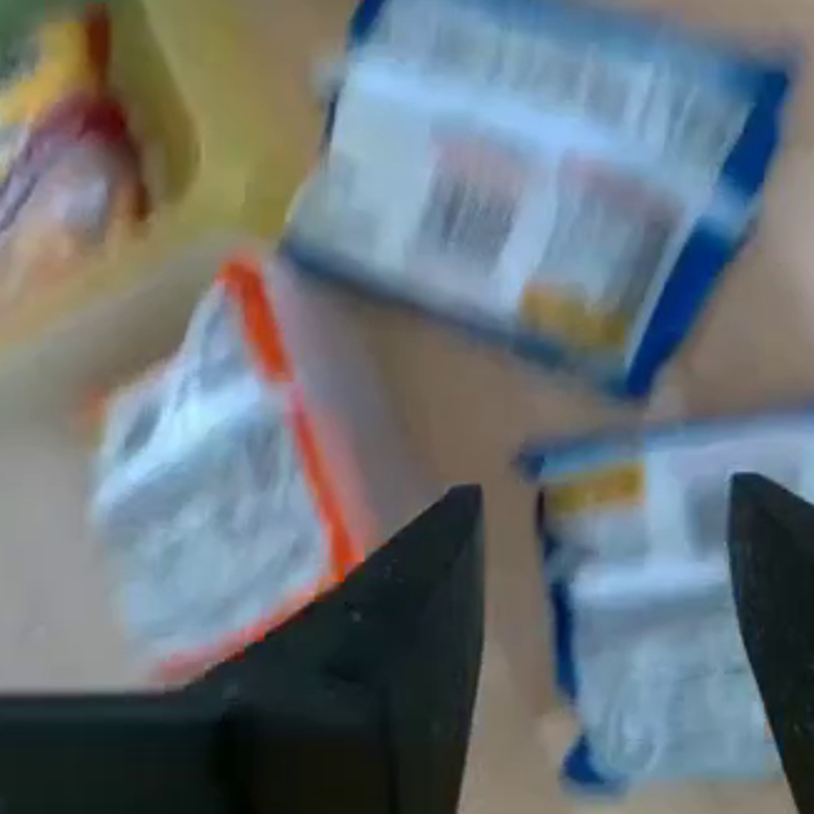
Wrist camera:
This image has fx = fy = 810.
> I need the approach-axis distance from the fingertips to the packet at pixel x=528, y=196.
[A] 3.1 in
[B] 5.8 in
B
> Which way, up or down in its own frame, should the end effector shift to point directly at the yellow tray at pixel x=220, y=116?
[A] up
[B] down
A
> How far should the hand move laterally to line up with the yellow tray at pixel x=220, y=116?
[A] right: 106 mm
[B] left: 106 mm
B
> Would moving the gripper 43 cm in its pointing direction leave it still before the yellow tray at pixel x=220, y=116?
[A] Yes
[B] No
B
